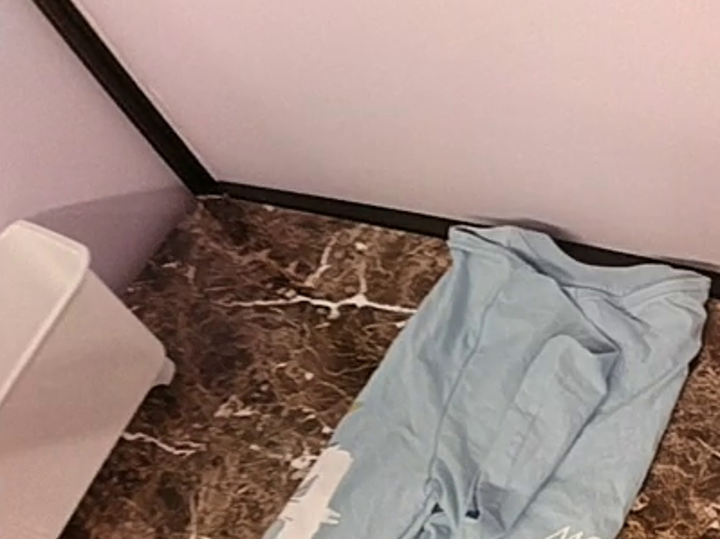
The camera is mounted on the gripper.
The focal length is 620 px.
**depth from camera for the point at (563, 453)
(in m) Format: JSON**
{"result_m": 0.385}

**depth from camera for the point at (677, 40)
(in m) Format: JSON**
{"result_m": 0.308}

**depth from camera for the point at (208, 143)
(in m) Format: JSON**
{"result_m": 0.795}

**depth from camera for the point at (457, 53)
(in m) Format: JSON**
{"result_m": 0.421}

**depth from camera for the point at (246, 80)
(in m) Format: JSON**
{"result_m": 0.611}

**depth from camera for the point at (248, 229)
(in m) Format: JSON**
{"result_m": 0.728}

